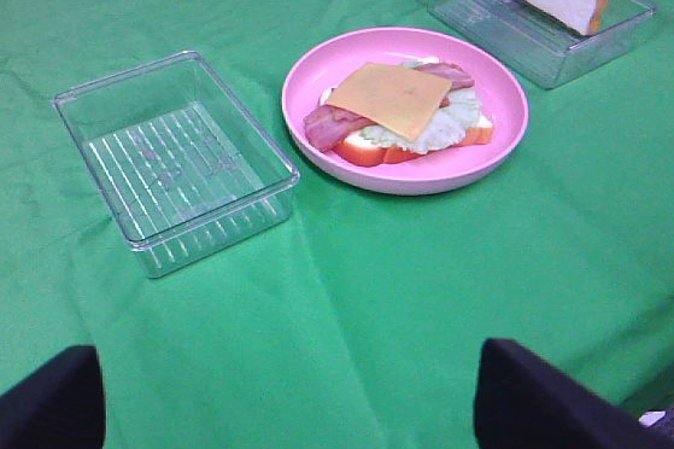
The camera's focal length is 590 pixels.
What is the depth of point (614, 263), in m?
0.441
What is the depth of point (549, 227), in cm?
46.4
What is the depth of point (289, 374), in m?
0.386
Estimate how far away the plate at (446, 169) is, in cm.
50.1
